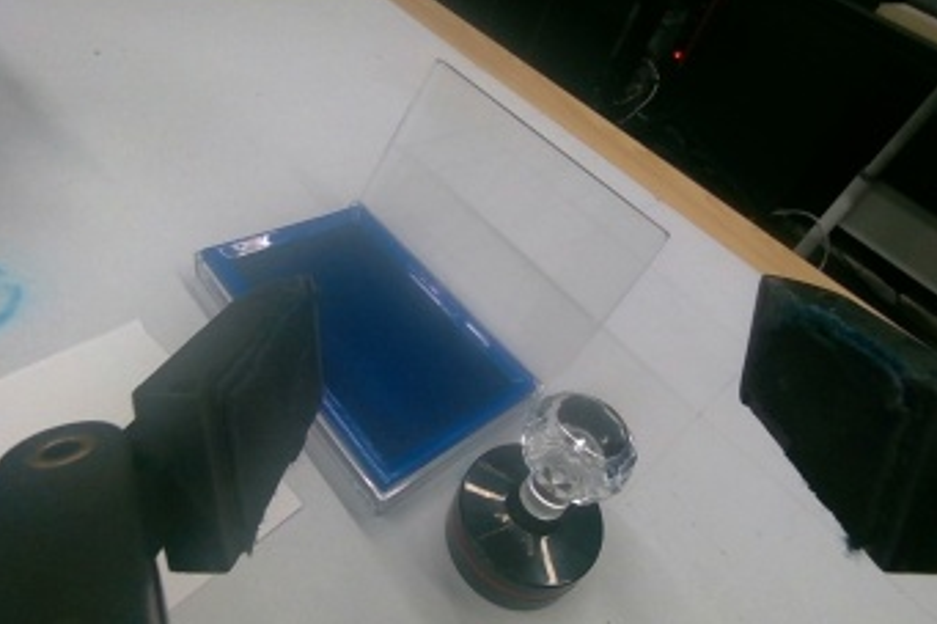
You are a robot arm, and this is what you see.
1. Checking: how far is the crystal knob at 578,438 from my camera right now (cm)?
17.0 centimeters
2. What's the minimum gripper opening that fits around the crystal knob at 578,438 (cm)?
3.2 centimeters
